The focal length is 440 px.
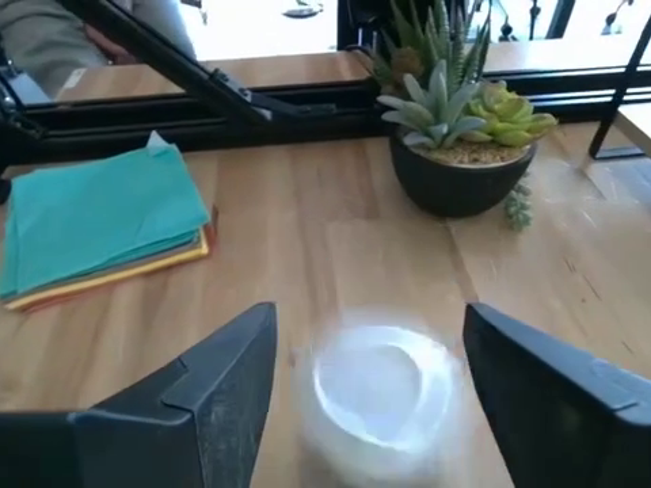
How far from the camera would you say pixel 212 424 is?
65mm

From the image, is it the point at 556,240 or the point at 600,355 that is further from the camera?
the point at 556,240

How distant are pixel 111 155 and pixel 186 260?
0.153 meters

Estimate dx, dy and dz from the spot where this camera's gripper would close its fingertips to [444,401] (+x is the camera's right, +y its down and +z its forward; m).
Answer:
(0.050, 0.064, 0.119)

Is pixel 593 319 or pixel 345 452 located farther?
pixel 593 319

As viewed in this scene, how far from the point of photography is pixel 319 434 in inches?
8.60

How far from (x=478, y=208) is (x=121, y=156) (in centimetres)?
28.2

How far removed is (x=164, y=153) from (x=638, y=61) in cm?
36.9

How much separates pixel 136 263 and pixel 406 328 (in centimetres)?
17.8

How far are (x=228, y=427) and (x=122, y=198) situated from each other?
11.48 inches

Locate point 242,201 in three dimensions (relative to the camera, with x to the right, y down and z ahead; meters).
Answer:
(-0.065, -0.033, 0.344)

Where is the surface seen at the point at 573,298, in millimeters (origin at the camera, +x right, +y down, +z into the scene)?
(154, 34, 271)

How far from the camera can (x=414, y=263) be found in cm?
29.5

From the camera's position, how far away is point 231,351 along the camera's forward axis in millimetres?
77

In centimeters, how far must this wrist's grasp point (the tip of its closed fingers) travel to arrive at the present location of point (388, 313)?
16.2

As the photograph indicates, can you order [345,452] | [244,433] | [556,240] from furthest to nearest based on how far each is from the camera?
[556,240] → [345,452] → [244,433]

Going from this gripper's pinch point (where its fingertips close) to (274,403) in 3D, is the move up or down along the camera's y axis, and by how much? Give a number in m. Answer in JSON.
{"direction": "down", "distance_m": 0.065}

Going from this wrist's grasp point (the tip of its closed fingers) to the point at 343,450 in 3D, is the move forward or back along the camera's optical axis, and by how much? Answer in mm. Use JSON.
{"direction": "forward", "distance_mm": 104}

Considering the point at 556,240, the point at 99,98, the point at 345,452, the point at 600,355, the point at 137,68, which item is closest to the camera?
the point at 345,452

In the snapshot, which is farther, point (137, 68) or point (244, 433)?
point (137, 68)

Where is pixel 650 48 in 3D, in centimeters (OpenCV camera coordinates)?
(38.2, -23.1, 50.8)

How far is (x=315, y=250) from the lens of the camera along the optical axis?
306 mm

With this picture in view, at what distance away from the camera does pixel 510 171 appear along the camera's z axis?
28.1 centimetres

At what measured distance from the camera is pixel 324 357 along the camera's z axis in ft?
0.814

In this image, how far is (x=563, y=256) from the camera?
0.295 meters

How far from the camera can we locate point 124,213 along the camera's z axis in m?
0.311

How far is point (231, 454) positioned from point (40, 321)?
0.254 metres
